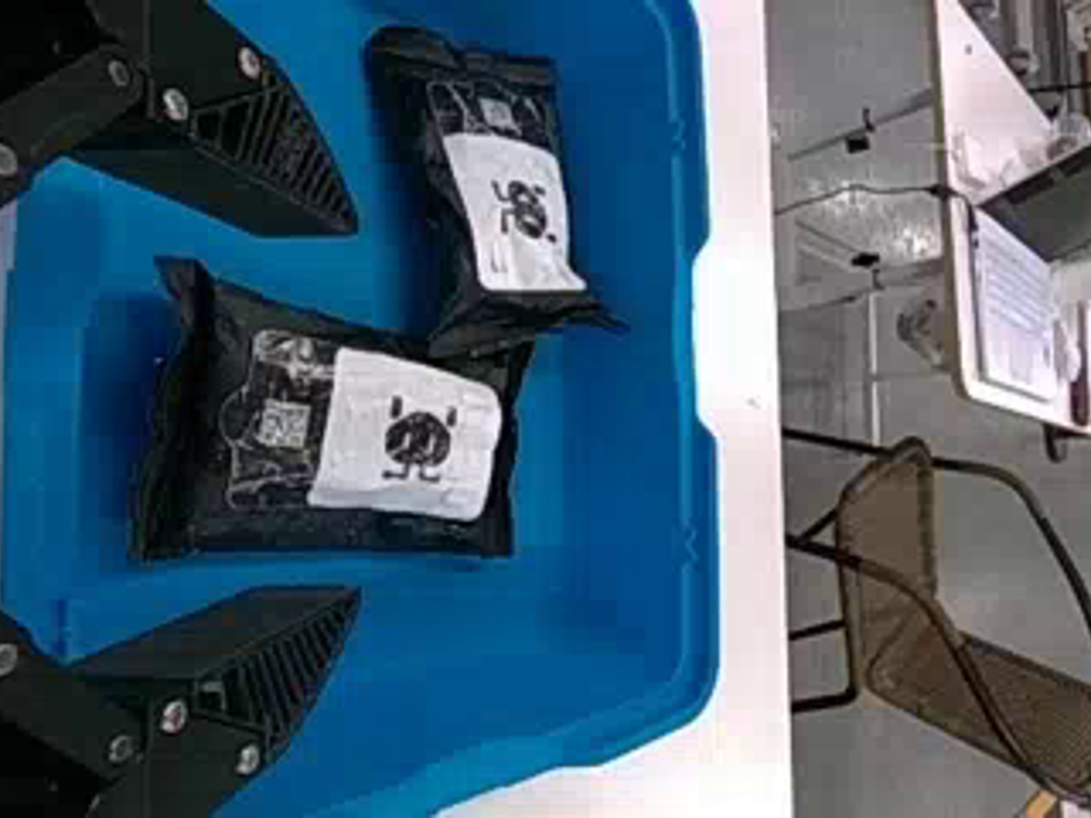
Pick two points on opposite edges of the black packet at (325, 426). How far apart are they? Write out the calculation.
Real span ≈ 13.1 cm
Edge pixels: (153, 409), (516, 445)
Span in pixels = √((516 - 153)² + (445 - 409)²) = 365 px
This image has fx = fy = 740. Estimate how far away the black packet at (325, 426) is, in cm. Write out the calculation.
Depth = focal length × real span / span in pixels = 740 × 13.1 / 365 = 26.6 cm
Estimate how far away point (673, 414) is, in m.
0.322
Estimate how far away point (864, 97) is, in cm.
252.9
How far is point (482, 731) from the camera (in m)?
0.243
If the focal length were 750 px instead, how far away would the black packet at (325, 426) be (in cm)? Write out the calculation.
Depth = focal length × real span / span in pixels = 750 × 13.1 / 365 = 26.9 cm
